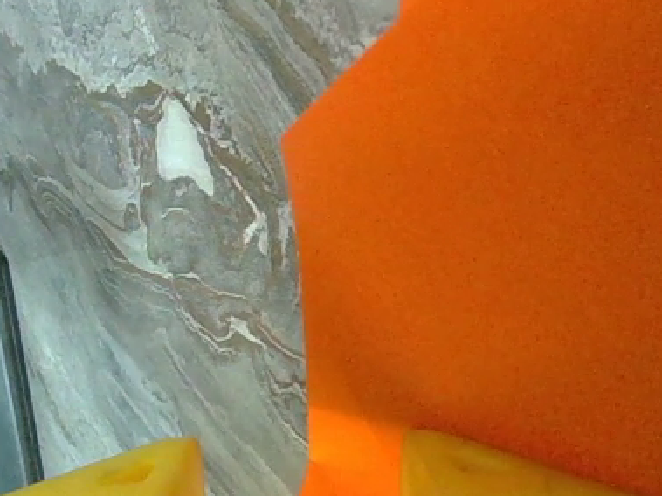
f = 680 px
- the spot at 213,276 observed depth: 0.135 m
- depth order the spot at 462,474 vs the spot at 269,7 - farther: the spot at 269,7
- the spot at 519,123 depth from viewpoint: 0.065 m
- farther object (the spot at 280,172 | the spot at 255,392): the spot at 255,392
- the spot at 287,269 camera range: 0.115 m
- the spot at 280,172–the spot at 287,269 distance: 0.017 m
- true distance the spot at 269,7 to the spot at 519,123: 0.050 m
